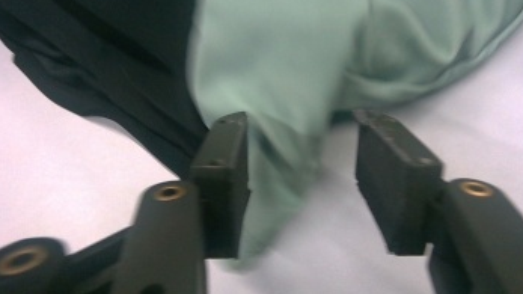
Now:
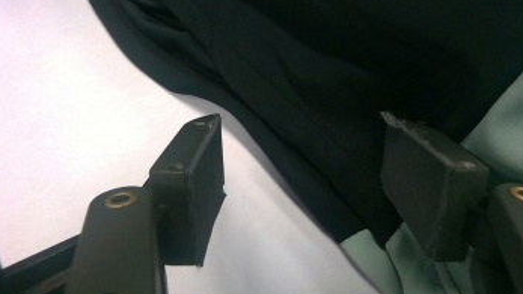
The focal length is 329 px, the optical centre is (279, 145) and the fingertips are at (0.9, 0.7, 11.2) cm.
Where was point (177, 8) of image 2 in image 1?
[71, 52]
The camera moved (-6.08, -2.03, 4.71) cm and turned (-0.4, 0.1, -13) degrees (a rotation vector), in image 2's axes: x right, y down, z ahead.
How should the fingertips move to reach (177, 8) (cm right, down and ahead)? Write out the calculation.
Same point in image 1: (71, 52)
Lens distortion: small
With the camera's turn undone = (71, 52) rotated by (0.4, -0.1, 13) degrees = (96, 5)
Disparity in x = 96 - 177 = -81 px
Pixels from centre = 96 - 279 = -183 px
Depth = (focal length * move right - pixels from centre * move ahead) / disparity = (329 * (-6.08) - (-183) * 4.71) / (-81) = (-2000.32 - (-861.93)) / (-81) = -1138.39 / (-81) = 14.1 cm
Right of the camera = (x - centre x) * depth / focal length = (177 - 279) * 14.1 / 329 = -4.4 cm
Down from the camera = (y - centre y) * depth / focal length = (8 - 145) * 14.1 / 329 = -5.9 cm
From the fingertips = (right, down, depth) - fingertips = (-4.4, -5.9, 14.1) - (0.9, 0.7, 11.2) = (-5.3, -6.6, 2.9) cm
Between the fingers? no
